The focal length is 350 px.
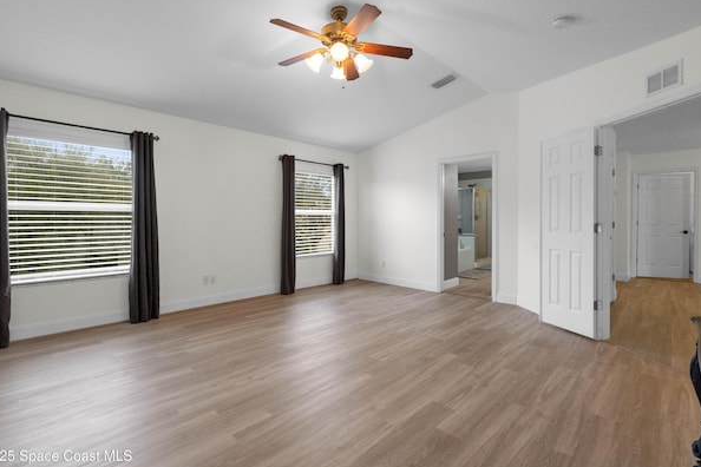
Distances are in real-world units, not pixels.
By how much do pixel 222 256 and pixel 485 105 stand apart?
14.5 feet

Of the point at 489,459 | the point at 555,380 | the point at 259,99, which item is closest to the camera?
the point at 489,459

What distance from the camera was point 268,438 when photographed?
6.38ft

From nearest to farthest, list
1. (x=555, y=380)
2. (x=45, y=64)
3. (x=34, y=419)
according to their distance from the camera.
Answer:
(x=34, y=419) → (x=555, y=380) → (x=45, y=64)

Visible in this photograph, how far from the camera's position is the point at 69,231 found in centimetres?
379

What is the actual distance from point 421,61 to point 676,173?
6.20 meters

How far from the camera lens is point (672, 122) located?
4.65m

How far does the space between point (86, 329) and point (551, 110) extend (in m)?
5.79

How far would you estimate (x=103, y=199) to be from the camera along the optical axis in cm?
401

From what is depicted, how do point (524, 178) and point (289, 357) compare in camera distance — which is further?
point (524, 178)

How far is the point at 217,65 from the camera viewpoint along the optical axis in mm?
3528

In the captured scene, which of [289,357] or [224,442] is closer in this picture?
[224,442]

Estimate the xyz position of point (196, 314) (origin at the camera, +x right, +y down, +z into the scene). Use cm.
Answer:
(-197, 103, 445)

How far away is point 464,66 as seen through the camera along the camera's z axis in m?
3.93

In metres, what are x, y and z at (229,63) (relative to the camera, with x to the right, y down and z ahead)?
(-1.24, -1.75, 3.52)

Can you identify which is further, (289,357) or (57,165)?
(57,165)

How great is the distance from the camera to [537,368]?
2836 mm

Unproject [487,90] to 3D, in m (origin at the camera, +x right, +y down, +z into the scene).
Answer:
(1.87, -1.95, 4.70)

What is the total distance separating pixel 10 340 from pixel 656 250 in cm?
1001

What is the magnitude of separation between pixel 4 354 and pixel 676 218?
1020 centimetres

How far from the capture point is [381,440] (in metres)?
1.92

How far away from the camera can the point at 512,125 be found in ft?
15.7

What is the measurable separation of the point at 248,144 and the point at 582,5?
425cm
